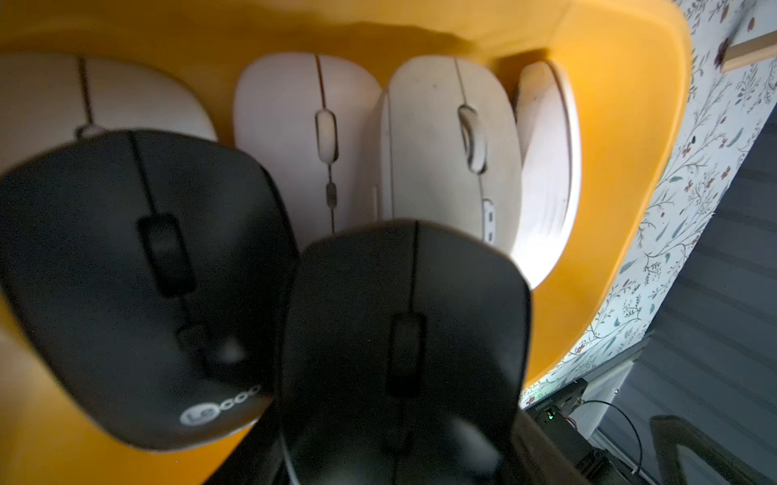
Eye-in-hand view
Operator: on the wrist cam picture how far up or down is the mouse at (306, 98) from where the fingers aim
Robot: 3.4 inches up
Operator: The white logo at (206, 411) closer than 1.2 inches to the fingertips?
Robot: no
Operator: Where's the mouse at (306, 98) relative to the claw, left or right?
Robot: left
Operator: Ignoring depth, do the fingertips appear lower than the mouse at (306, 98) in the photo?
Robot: yes
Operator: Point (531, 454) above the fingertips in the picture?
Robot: no
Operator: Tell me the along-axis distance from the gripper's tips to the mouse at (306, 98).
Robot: 1.3 inches
